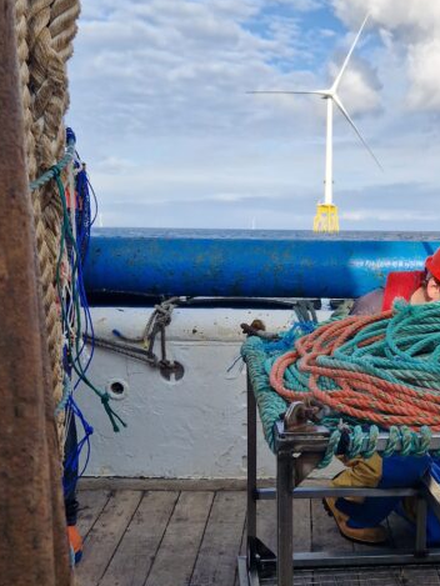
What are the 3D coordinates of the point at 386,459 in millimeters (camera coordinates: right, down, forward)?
(644, 643, 2793)

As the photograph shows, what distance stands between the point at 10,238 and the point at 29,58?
703mm

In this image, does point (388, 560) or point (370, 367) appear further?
point (388, 560)

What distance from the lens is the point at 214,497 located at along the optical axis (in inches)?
151

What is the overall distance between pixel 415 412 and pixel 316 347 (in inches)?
20.1

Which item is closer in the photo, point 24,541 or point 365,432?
point 24,541

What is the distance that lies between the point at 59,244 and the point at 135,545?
2.09 meters

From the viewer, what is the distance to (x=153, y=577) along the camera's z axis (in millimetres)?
2985

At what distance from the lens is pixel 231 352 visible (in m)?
3.89

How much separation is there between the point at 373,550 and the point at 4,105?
2.81 m

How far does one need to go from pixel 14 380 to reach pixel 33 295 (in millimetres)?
93

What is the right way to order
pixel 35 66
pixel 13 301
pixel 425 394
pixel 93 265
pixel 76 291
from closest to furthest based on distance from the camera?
1. pixel 13 301
2. pixel 35 66
3. pixel 425 394
4. pixel 76 291
5. pixel 93 265

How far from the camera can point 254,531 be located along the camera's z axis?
2921 mm

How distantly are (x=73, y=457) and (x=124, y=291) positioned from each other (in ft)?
4.08

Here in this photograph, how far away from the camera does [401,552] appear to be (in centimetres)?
299

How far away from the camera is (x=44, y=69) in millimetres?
1385

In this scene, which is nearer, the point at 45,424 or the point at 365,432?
the point at 45,424

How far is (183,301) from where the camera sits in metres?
4.19

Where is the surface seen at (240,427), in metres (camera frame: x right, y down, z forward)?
(0.12, 0.72, 3.96)

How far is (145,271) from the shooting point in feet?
13.7

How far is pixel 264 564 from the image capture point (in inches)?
116

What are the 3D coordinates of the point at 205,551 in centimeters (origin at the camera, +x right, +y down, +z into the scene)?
(-6, 112, 321)

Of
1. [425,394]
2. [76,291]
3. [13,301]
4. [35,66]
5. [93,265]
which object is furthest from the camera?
[93,265]
